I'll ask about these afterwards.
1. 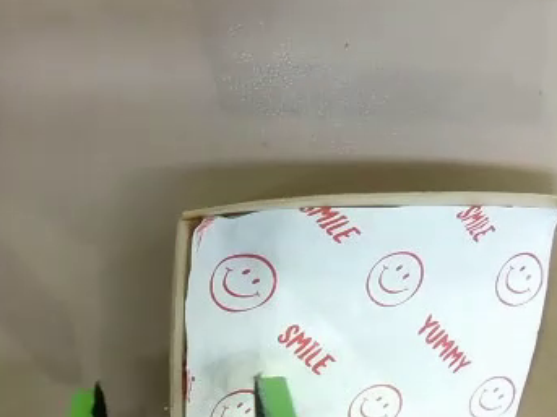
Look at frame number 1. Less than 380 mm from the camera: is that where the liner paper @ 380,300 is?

yes

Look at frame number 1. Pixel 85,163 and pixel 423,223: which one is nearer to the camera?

pixel 85,163

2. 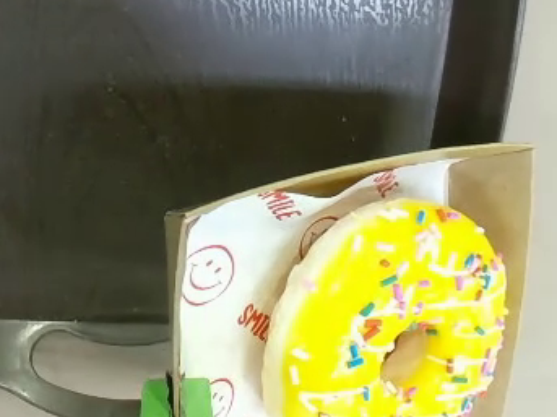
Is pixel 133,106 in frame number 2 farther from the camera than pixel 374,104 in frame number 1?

yes

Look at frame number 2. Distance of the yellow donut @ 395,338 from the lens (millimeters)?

184

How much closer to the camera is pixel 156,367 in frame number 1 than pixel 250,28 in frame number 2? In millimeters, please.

48

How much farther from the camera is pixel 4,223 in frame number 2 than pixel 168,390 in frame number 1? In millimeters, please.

58

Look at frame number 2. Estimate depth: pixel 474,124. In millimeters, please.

228

